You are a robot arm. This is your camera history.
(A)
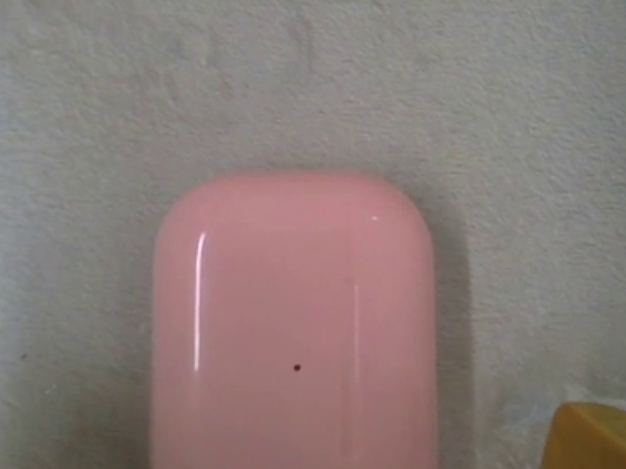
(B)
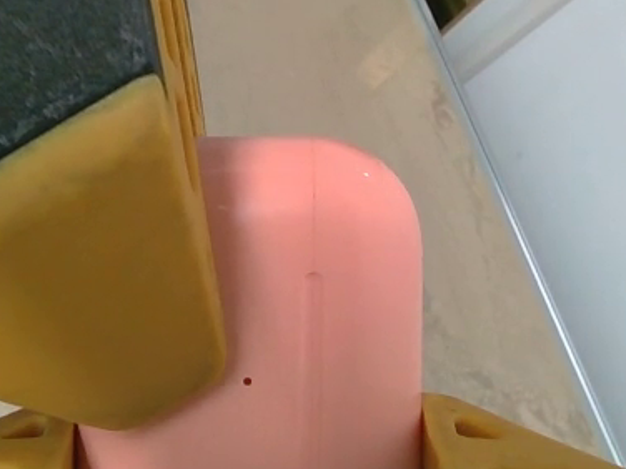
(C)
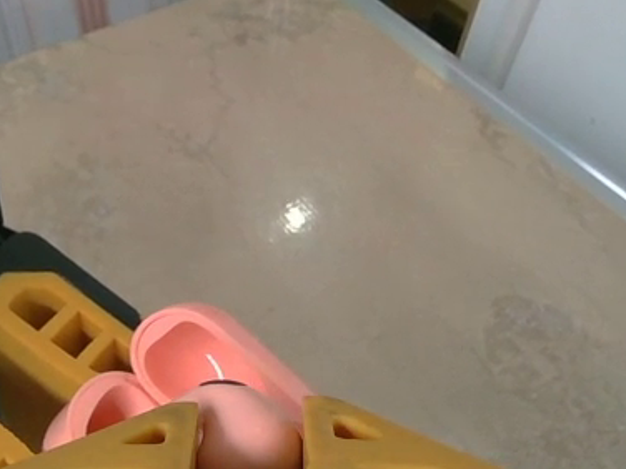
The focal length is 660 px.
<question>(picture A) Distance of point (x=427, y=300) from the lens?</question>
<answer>0.103m</answer>
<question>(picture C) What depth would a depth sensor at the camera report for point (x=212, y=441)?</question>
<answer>0.086m</answer>
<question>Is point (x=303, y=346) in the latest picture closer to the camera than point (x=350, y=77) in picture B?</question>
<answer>yep</answer>
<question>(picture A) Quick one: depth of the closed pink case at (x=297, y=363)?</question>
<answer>0.098m</answer>
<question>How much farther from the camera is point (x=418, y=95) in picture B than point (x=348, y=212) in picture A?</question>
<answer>0.476m</answer>
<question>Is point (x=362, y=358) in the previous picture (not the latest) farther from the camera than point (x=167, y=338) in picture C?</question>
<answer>nope</answer>
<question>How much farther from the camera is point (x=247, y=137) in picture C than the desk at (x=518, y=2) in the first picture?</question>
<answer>0.447m</answer>
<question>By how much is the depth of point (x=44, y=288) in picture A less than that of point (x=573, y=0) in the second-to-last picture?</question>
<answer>0.507m</answer>
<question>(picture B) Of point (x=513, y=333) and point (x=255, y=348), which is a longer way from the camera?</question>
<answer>point (x=513, y=333)</answer>
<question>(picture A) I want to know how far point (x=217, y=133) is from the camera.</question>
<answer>0.118m</answer>
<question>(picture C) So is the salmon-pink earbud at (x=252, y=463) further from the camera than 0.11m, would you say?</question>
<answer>nope</answer>
